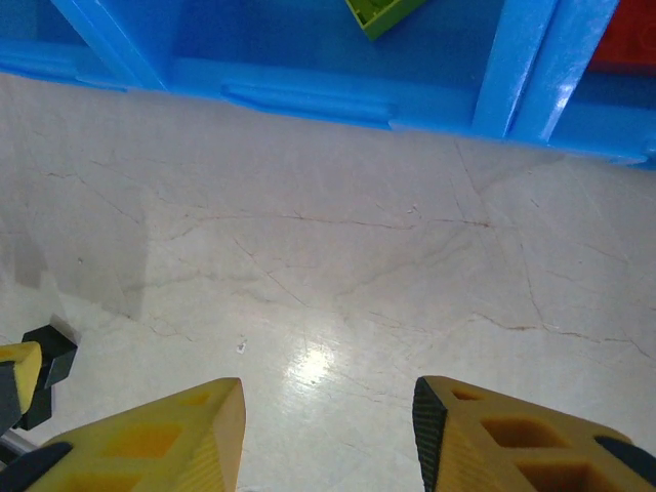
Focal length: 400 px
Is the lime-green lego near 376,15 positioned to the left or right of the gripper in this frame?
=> right
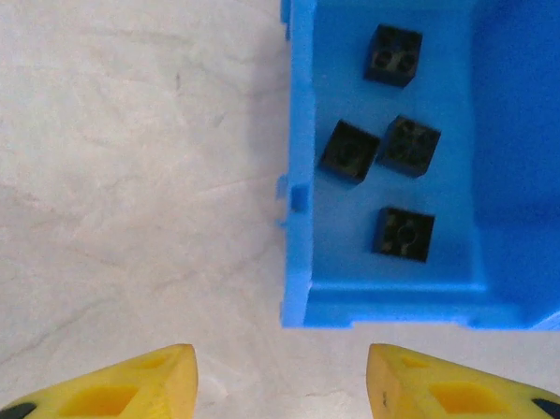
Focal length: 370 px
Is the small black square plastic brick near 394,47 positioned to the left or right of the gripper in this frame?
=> right
